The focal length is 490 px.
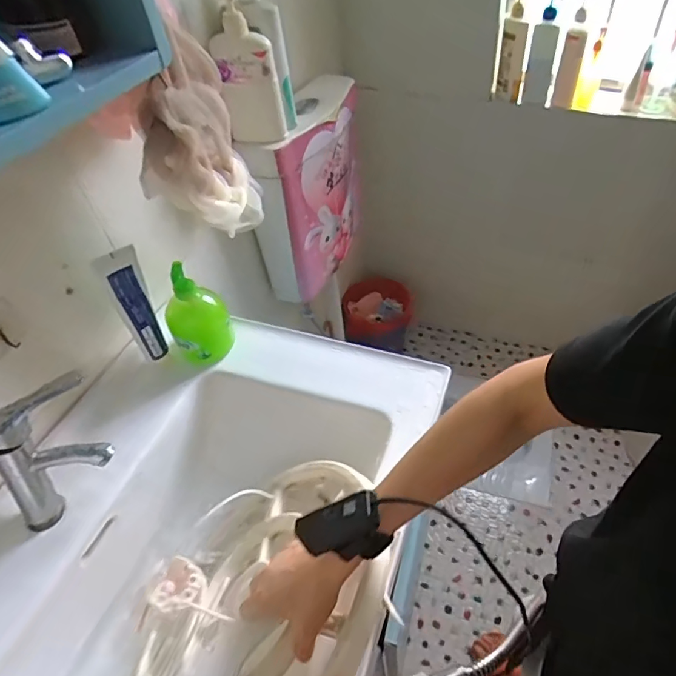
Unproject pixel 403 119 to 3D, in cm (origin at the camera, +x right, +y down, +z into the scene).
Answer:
(18.6, -60.8, 131.3)

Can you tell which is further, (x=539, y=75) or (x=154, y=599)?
(x=539, y=75)

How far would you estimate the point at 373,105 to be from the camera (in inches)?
50.49

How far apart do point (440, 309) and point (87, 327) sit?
126.0cm

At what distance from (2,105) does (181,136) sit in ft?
0.595

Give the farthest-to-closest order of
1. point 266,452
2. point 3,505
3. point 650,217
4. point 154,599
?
1. point 650,217
2. point 266,452
3. point 3,505
4. point 154,599

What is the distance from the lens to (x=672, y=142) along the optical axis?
3.708ft

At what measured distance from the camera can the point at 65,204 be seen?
0.668m

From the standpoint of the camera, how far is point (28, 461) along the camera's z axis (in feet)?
1.903

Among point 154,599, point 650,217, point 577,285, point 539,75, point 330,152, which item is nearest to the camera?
point 154,599

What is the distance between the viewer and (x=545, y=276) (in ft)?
5.357

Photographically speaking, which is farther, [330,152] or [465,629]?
[465,629]

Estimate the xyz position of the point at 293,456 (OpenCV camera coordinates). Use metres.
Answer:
(-0.061, 0.172, 0.732)

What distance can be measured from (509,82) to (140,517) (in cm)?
116.6

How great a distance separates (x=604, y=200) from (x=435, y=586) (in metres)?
1.172

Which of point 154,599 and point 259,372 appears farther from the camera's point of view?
point 259,372

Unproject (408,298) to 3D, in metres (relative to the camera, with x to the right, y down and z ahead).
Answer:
(0.256, -0.141, 1.682)

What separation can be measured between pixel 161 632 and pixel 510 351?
1.368 metres

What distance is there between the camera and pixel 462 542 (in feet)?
4.294

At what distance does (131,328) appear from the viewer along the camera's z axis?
0.693 metres

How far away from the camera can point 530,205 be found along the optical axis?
4.499 feet

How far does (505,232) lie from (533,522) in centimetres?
86.4

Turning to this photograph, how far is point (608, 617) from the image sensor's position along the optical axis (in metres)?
0.378
